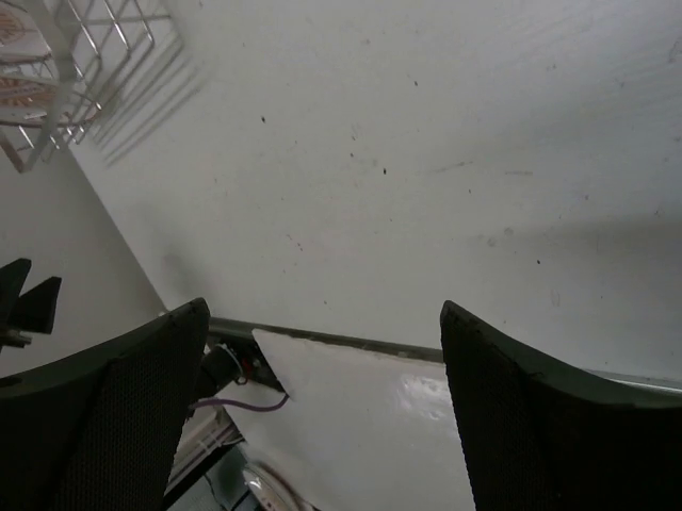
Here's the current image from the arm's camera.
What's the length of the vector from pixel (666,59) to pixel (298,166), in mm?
Around 257 millimetres.
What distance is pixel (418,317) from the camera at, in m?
Around 0.363 metres.
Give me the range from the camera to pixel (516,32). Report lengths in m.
Around 0.205 metres.
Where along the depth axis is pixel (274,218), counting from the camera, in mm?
Around 430 millimetres.
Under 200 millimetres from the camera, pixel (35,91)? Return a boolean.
False
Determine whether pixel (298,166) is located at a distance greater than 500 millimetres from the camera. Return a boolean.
False
